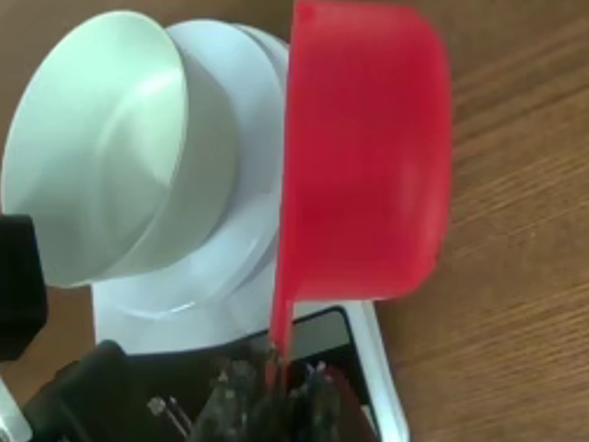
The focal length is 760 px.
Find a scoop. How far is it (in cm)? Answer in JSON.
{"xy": [366, 136], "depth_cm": 9.9}
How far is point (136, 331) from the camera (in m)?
0.361
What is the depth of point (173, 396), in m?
0.253
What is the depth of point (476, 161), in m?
0.305
